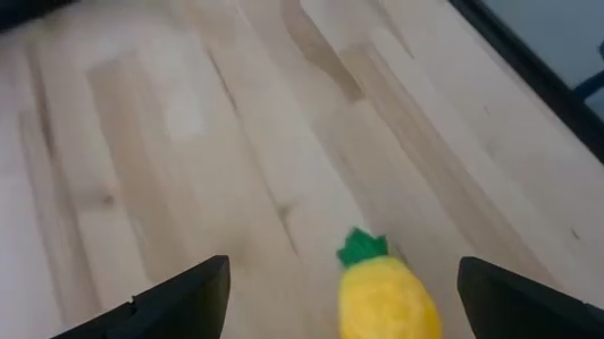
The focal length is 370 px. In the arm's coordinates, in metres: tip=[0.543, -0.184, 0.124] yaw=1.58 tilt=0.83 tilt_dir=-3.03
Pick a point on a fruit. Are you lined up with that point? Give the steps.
Fruit: pixel (392, 321)
Going straight down, the gripper lands at: (351, 312)
Gap right in the image ≈ 0.017 m
Gap up in the image ≈ -0.004 m
Image right, in the arm's axes = (cos(yaw), sin(yaw)) = (cos(1.58), sin(1.58)) = (-0.009, 1.000)
Image up, in the arm's axes = (-sin(yaw), cos(yaw)) = (-1.000, -0.009)
Move = gap right × image right + gap up × image up = 0.017 × (-0.009, 1.000) + (-0.004) × (-1.000, -0.009) = (0.004, 0.017) m
New position = tip + move = (0.543, -0.184) + (0.004, 0.017) = (0.547, -0.167) m
Length of the move = √(0.004² + 0.017²) = 0.017 m
Lined up (within 0.02 m)? 0.017 < 0.02, so yes
